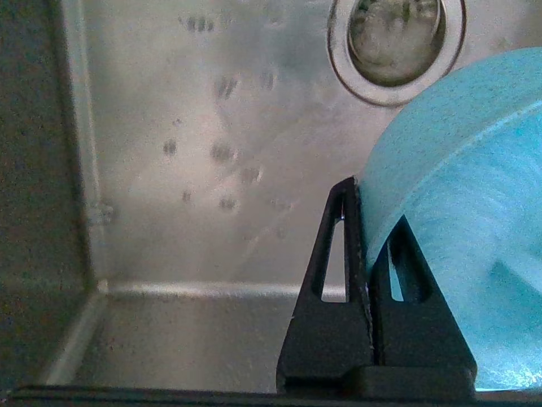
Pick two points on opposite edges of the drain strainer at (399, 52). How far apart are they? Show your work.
Real span ≈ 11.1 cm
Edges: (329, 52), (457, 52)
Span in pixels = 457 − 329 = 128 px
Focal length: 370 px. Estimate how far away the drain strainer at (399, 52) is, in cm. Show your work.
Depth = focal length × real span / span in pixels = 370 × 11.1 / 128 = 32.1 cm
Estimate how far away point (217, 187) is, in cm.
32.5
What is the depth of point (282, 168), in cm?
33.1
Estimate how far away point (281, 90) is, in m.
0.297
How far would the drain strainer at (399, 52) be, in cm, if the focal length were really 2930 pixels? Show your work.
Depth = focal length × real span / span in pixels = 2930 × 11.1 / 128 = 254.1 cm
